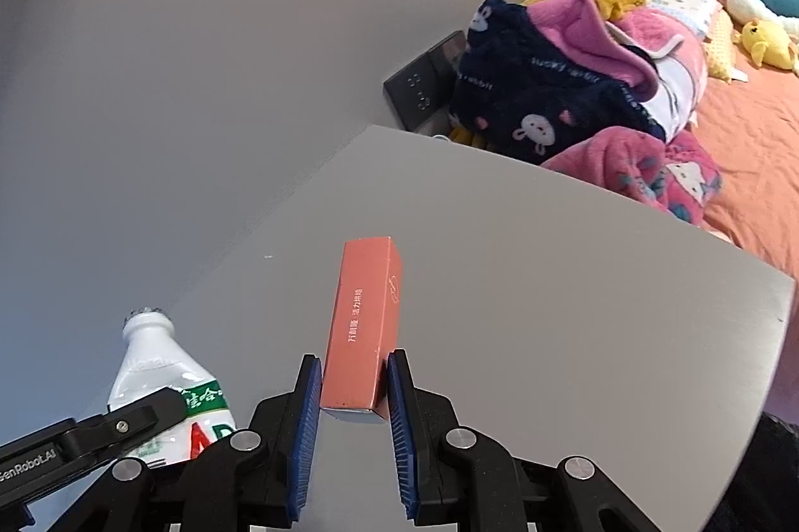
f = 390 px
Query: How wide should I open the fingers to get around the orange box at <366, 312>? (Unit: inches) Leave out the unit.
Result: 0.9
